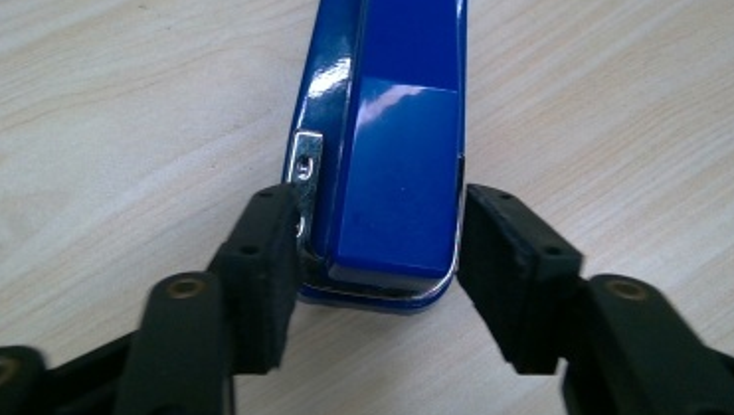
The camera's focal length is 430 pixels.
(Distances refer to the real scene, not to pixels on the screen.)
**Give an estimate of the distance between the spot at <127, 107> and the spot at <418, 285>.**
4.5in

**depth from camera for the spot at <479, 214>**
3.8in

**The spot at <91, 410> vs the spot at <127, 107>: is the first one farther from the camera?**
No

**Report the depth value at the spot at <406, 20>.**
4.7in

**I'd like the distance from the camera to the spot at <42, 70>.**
5.6in

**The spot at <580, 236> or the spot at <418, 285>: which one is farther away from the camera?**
The spot at <580, 236>

